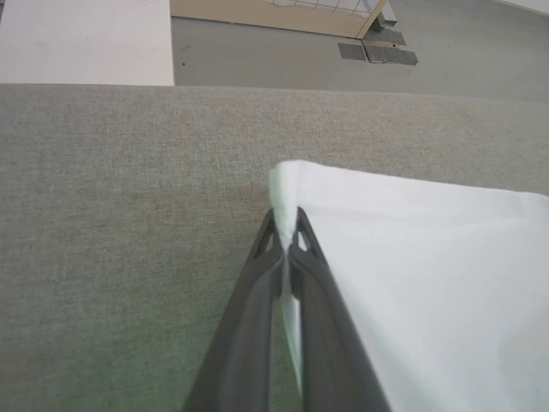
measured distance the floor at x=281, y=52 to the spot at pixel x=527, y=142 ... 539 mm.
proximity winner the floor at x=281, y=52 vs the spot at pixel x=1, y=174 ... The spot at pixel x=1, y=174.
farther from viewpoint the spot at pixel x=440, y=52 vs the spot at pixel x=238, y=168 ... The spot at pixel x=440, y=52.
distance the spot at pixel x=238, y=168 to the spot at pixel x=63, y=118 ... 92 mm.
